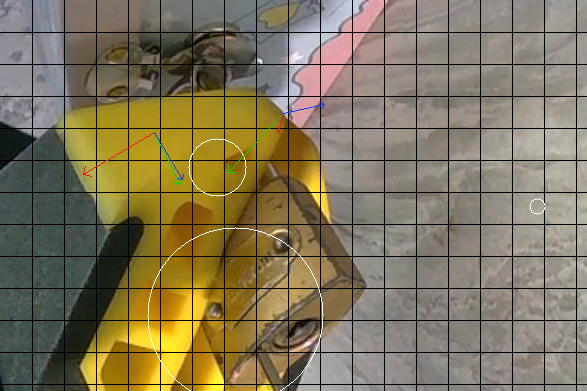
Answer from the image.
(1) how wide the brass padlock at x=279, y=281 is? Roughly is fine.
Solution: 0.03 m
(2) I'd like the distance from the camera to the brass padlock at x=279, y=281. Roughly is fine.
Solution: 0.11 m
